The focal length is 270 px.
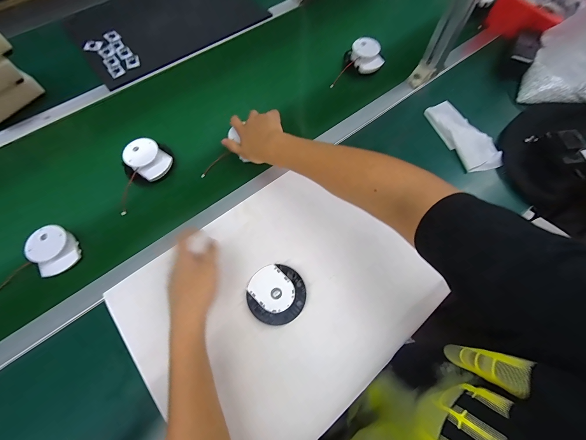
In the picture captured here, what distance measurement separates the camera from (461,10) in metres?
0.535

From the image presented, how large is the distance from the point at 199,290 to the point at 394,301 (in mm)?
333

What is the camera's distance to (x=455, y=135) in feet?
1.887

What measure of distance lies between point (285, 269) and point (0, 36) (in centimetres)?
72.7

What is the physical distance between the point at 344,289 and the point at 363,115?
508 millimetres

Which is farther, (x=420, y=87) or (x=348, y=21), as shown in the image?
(x=348, y=21)

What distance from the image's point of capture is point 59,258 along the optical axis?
18.48 inches

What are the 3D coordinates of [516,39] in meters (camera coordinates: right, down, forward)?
(0.539, -0.436, 0.653)

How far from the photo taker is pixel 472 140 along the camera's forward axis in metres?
0.572

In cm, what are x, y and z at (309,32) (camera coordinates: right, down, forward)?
(5.1, -58.9, 84.9)

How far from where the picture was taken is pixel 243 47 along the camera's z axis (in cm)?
85.7

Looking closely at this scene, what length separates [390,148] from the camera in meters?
0.649

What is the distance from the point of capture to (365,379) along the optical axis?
44.3cm

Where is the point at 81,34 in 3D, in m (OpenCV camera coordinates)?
(-0.553, -0.485, 0.707)

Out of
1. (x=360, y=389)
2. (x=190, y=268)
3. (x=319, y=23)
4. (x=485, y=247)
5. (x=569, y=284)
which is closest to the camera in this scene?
(x=569, y=284)

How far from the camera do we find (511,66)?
2.104ft

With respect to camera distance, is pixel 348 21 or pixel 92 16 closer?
pixel 92 16

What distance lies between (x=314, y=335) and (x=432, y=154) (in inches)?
18.03

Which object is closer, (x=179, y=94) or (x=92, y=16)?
(x=92, y=16)

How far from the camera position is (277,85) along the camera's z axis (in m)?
0.940

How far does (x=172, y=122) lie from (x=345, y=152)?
2.460 feet

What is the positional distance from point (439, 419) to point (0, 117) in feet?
3.083

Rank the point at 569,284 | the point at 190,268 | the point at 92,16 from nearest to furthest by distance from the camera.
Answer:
the point at 569,284
the point at 190,268
the point at 92,16
